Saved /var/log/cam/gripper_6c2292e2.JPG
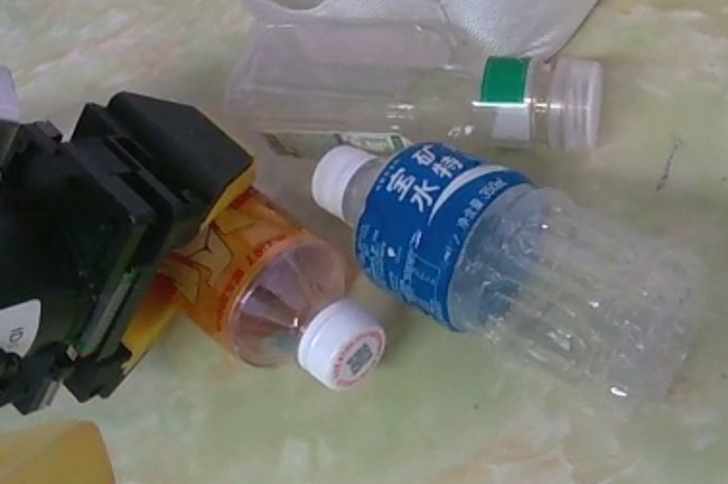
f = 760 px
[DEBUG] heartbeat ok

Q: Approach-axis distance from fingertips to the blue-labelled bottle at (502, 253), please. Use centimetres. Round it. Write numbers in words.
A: sixteen centimetres
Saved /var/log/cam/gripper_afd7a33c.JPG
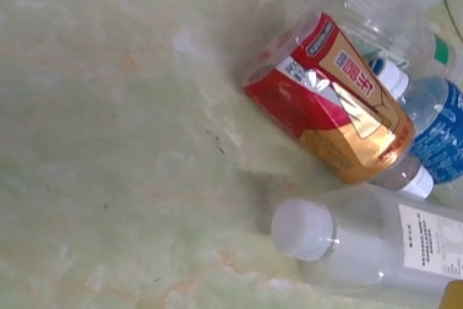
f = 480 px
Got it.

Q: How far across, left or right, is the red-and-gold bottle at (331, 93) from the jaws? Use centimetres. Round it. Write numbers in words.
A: right: seven centimetres
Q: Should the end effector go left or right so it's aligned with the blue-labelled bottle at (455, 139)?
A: right
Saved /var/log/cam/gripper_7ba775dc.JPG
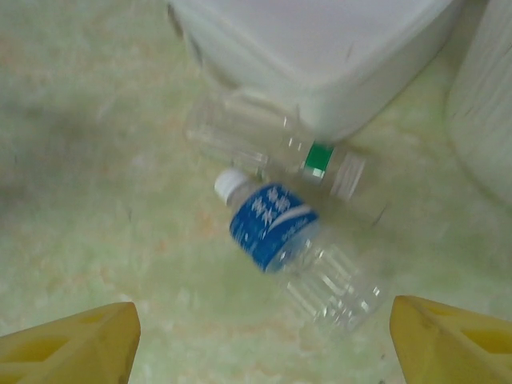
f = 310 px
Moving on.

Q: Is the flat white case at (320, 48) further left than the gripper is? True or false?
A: false
